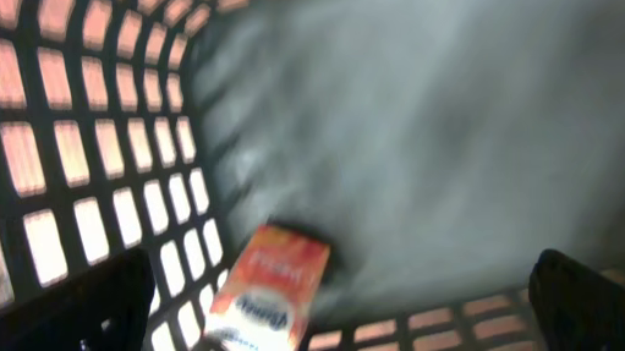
- Distance of the orange carton at <258, 314> from the lens in mm?
- Depth: 217 millimetres.
- In order to align with the orange carton at <258, 314>, should the arm translate left or right?
- I'd say left.
- In this camera frame, is the orange carton at <258, 314> above or below where the gripper is pointing, i.e. should it move up or down?
- I'd say down.
